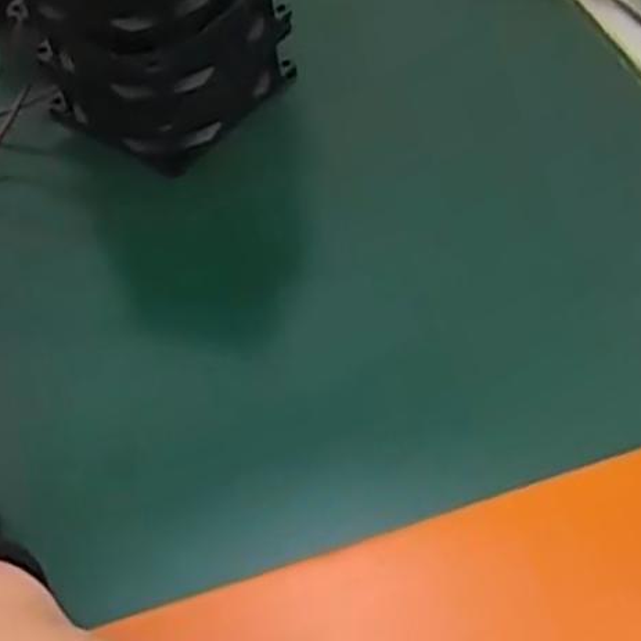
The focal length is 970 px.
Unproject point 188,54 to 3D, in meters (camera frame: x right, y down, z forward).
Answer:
(-0.051, -0.102, 0.368)

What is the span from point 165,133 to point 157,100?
0.016m

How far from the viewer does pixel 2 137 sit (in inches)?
16.06

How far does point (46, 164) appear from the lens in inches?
17.19

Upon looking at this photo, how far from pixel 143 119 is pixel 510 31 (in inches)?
6.99

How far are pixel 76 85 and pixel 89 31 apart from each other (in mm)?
42

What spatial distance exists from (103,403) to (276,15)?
0.765ft

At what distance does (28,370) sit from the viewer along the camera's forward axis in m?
0.477

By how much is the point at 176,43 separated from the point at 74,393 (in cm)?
21.4

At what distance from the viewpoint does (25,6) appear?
0.370 metres

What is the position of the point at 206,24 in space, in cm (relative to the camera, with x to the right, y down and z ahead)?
(-4.4, -11.3, 36.5)

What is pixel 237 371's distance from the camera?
548mm

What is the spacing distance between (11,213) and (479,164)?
0.734 ft

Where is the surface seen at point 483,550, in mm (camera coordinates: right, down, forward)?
(42, 60, 260)

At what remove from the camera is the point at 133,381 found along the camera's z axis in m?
0.526

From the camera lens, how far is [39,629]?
212 mm

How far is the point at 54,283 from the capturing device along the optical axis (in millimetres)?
473

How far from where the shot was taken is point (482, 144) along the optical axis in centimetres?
47.1
